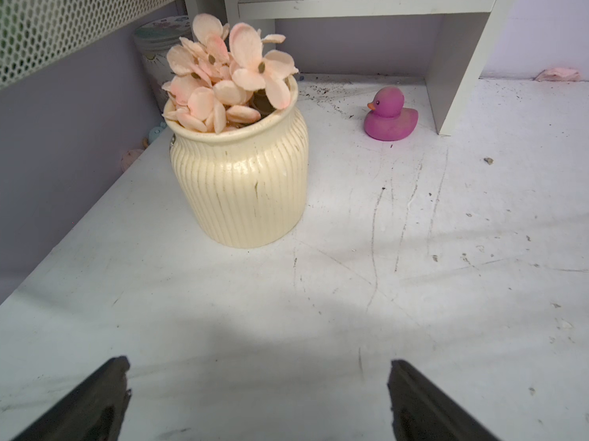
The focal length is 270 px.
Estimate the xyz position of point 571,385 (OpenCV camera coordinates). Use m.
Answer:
(0.137, 0.078, 0.151)

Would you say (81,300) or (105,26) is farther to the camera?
(81,300)

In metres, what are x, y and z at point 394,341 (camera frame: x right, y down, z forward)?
(0.057, 0.066, 0.163)

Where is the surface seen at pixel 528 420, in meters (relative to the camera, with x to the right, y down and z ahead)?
(0.110, 0.089, 0.141)

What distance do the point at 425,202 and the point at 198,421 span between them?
0.22m

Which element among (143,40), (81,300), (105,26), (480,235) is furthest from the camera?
(143,40)

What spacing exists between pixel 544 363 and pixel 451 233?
0.276ft

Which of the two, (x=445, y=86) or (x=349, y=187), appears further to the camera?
(x=445, y=86)

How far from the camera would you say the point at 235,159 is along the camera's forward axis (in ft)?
0.49

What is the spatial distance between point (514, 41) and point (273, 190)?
1.184 feet

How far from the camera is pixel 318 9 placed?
0.762 ft

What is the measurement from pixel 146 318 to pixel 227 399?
7.5cm

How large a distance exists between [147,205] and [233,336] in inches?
5.81

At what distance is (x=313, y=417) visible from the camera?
5.42 inches

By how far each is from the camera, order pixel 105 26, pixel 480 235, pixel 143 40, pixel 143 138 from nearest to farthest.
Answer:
pixel 105 26 → pixel 480 235 → pixel 143 40 → pixel 143 138

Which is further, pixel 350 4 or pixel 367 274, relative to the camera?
pixel 350 4

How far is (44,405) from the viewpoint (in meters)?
0.13

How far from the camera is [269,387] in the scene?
14.5 cm

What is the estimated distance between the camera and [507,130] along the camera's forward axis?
295 millimetres

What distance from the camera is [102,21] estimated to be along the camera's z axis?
123mm

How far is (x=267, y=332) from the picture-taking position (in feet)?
0.54

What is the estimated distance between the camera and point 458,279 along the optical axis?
0.19 metres

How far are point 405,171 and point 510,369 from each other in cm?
15.6
